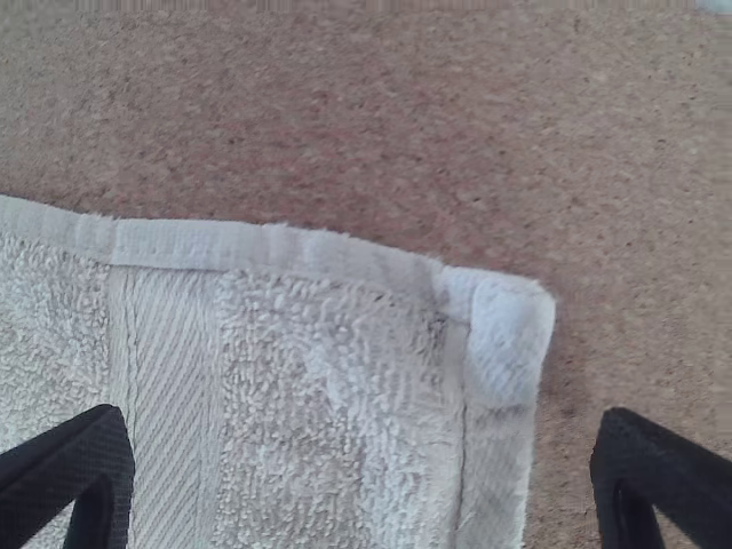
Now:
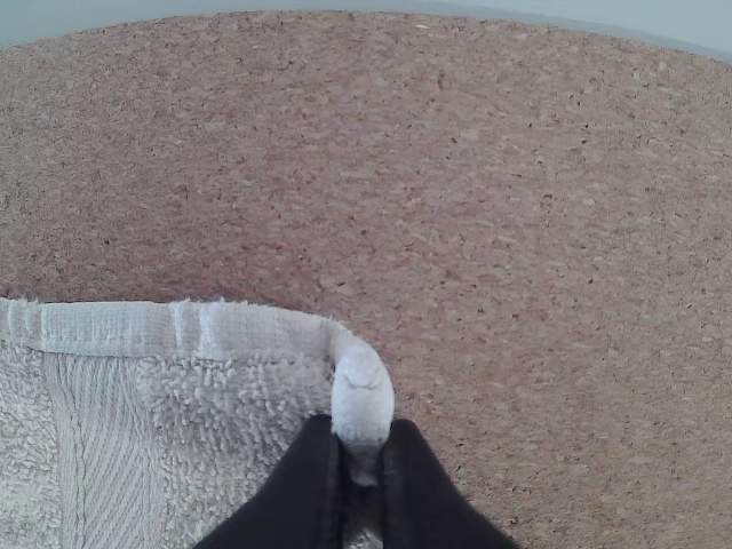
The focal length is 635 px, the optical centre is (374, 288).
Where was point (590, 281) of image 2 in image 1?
[691, 221]
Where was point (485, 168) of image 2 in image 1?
[611, 108]
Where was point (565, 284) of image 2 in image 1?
[671, 221]
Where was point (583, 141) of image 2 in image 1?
[692, 97]
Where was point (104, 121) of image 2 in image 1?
[235, 22]
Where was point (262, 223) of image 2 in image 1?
[404, 134]
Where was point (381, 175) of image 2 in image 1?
[521, 102]
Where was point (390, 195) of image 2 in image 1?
[528, 121]
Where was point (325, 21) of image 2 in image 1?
out of view
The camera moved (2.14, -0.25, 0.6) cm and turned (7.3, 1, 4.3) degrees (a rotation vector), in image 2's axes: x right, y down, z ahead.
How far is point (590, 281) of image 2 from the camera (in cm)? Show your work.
In image 1: (691, 221)
Lens distortion: too large to triangulate
Estimated depth ≈ 10.2 cm
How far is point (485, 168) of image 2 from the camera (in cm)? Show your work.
In image 1: (611, 108)
Lens distortion: too large to triangulate
Estimated depth ≈ 10.5 cm
